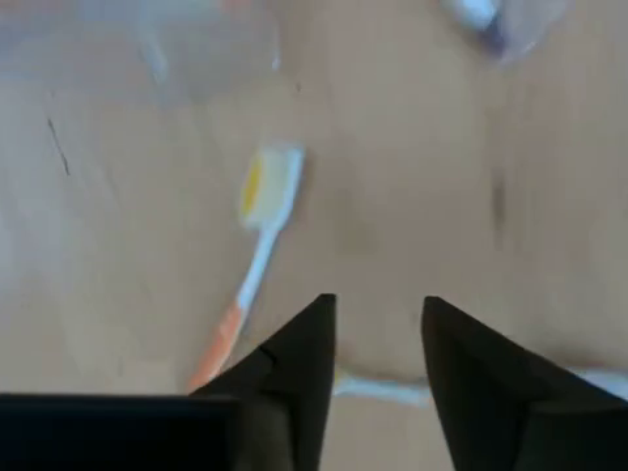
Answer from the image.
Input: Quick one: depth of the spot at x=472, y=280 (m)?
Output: 0.157 metres from the camera.
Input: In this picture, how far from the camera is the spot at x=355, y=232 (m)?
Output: The depth is 0.162 metres.
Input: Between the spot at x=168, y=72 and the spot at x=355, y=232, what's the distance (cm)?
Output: That's roughly 9.4 centimetres.
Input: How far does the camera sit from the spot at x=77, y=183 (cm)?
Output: Looks like 18.0 centimetres.
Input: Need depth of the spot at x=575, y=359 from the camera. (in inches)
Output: That's 6.1 inches.
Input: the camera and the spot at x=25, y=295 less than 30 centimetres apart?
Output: Yes
